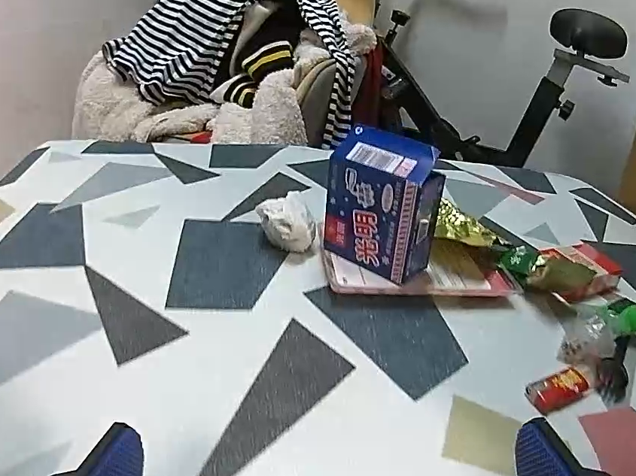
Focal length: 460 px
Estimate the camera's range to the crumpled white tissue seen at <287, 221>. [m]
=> 0.377
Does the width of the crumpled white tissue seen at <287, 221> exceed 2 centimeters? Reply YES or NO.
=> YES
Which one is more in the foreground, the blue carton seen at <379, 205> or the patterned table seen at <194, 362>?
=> patterned table
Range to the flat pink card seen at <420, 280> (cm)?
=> 36.4
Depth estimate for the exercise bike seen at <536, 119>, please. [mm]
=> 1036
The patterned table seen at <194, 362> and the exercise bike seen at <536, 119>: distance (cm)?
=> 108.9
